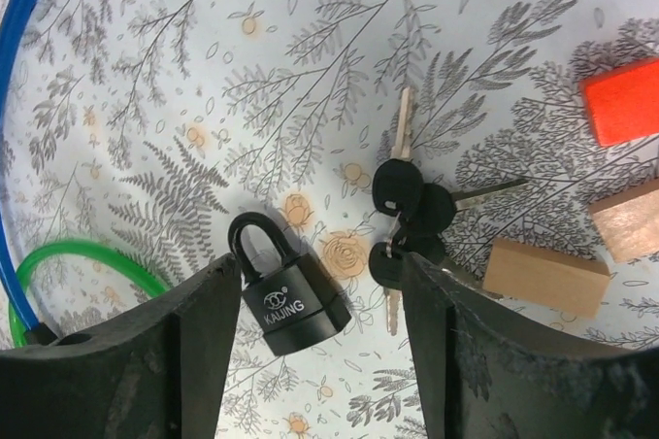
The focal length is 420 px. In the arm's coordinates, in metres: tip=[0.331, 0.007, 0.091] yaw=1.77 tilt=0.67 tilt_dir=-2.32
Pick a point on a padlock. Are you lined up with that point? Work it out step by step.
Padlock: pixel (292, 298)
Going straight down, the gripper lands at: (384, 200)
Offset right in the picture ≈ -0.048 m
Offset up in the picture ≈ -0.063 m
Picture right, in the arm's axes = (cos(yaw), sin(yaw)) = (cos(1.77), sin(1.77)) = (-0.198, 0.980)
Picture up, in the arm's axes = (-sin(yaw), cos(yaw)) = (-0.980, -0.198)
Move = offset right * picture right + offset up * picture up = -0.048 * (-0.198, 0.980) + (-0.063) * (-0.980, -0.198) = (0.071, -0.035) m
Goal = tip + move = (0.331, 0.007) + (0.071, -0.035) = (0.402, -0.028) m
Distance to move = sqrt(0.071^2 + (-0.035)^2) = 0.079 m
Lined up (within 0.02 m)? 0.079 >= 0.02, so no
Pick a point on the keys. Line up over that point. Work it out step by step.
Keys: pixel (407, 211)
Going straight down, the gripper lands at: (384, 200)
Offset right in the picture ≈ 0.013 m
Offset up in the picture ≈ -0.004 m
Picture right, in the arm's axes = (cos(yaw), sin(yaw)) = (cos(1.77), sin(1.77)) = (-0.198, 0.980)
Picture up, in the arm's axes = (-sin(yaw), cos(yaw)) = (-0.980, -0.198)
Move = offset right * picture right + offset up * picture up = 0.013 * (-0.198, 0.980) + (-0.004) * (-0.980, -0.198) = (0.001, 0.014) m
Goal = tip + move = (0.331, 0.007) + (0.001, 0.014) = (0.332, 0.021) m
Distance to move = sqrt(0.001^2 + 0.014^2) = 0.014 m
Lined up to begin with (within 0.02 m)? 0.014 < 0.02, so yes
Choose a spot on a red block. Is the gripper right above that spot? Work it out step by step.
Red block: pixel (632, 100)
Going straight down, the gripper lands at: (384, 200)
Offset right in the picture ≈ 0.094 m
Offset up in the picture ≈ 0.055 m
Picture right, in the arm's axes = (cos(yaw), sin(yaw)) = (cos(1.77), sin(1.77)) = (-0.198, 0.980)
Picture up, in the arm's axes = (-sin(yaw), cos(yaw)) = (-0.980, -0.198)
Move = offset right * picture right + offset up * picture up = 0.094 * (-0.198, 0.980) + 0.055 * (-0.980, -0.198) = (-0.073, 0.081) m
Goal = tip + move = (0.331, 0.007) + (-0.073, 0.081) = (0.258, 0.088) m
Distance to move = sqrt((-0.073)^2 + 0.081^2) = 0.109 m
Lined up (within 0.02 m)? 0.109 >= 0.02, so no
